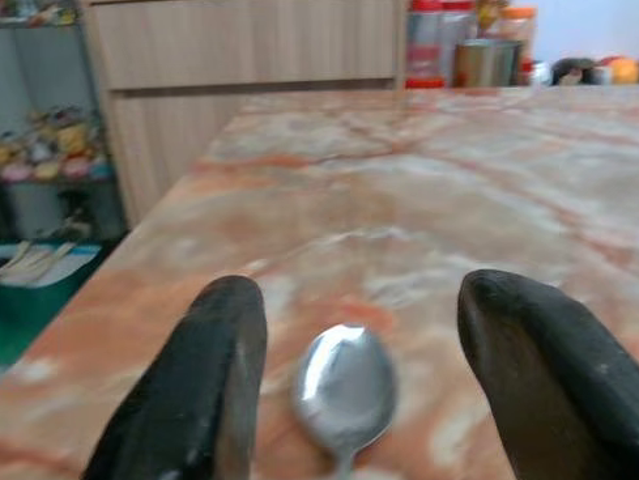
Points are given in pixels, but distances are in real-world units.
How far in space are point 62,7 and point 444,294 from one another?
4.375 ft

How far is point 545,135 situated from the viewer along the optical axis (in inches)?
22.38

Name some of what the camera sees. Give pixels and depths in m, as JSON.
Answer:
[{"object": "silver spoon", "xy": [345, 390], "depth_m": 0.205}]

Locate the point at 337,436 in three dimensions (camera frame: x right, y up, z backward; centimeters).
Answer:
(0.7, -7.2, -19.2)

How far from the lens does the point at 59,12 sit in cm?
124.9

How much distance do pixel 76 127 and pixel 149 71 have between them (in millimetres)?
610

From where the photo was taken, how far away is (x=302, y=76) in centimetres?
98.2

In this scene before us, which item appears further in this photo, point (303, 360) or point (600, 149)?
point (600, 149)

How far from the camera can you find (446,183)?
0.45 m

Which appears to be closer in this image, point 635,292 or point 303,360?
point 303,360

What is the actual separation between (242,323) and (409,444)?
141 millimetres

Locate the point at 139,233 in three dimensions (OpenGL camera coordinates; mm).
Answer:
(-131, 5, -379)

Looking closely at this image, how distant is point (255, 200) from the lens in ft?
1.41

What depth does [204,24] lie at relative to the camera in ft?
3.12

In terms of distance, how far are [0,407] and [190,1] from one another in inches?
34.47

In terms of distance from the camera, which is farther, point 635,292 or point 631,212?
point 631,212

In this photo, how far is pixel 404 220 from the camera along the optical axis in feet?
1.25

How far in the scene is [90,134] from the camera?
1.49 meters
